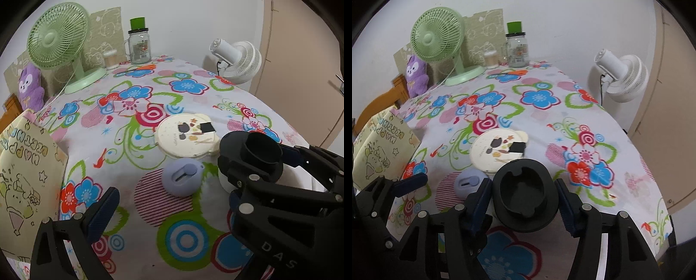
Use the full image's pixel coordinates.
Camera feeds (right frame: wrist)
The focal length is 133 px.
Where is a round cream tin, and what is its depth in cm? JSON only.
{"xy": [498, 151], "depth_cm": 16.5}
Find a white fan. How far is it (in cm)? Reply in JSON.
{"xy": [623, 77], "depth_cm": 41.2}
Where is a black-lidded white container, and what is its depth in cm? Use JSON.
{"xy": [524, 196], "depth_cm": 9.8}
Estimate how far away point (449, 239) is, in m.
0.05
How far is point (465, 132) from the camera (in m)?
0.21
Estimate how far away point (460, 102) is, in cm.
28.9
